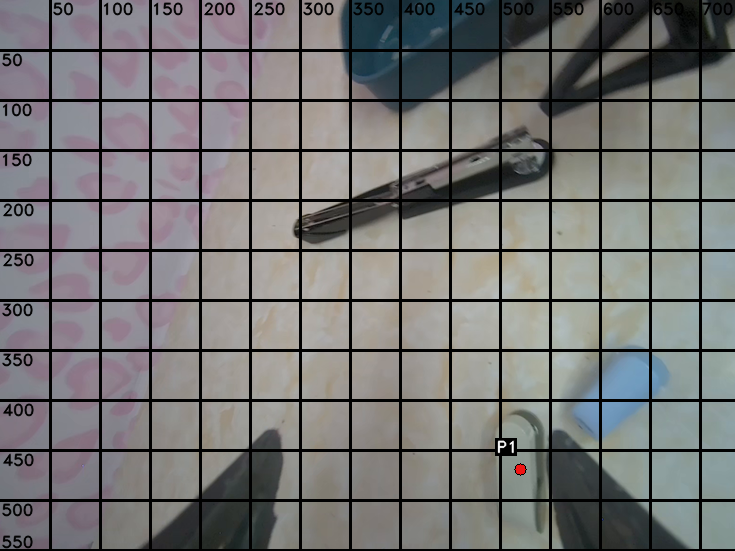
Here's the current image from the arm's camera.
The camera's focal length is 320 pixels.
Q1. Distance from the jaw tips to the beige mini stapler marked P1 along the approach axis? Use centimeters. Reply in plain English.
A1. Along where the gripper points, the separation between its tips and the beige mini stapler marked P1 is 6.0 centimeters.

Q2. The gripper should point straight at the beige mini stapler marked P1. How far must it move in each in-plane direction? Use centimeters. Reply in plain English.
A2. Relative to where the gripper currently aims, the beige mini stapler marked P1 lies 6.9 centimeters right and 10.4 centimeters down.

